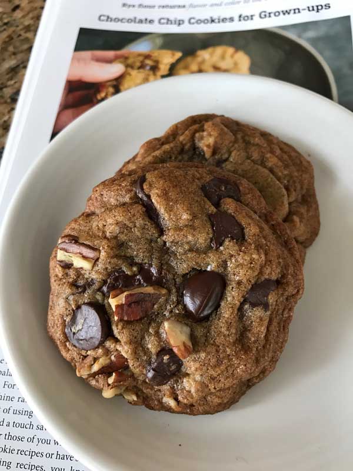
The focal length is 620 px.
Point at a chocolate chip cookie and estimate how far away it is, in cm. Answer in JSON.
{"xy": [175, 288], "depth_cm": 20.2}
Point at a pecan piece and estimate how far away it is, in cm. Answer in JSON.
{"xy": [135, 302], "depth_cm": 19.8}
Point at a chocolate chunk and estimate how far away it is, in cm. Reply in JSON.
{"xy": [133, 279], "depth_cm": 20.3}
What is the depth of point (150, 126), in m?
0.260
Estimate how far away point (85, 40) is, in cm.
29.6
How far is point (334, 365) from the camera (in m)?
0.220
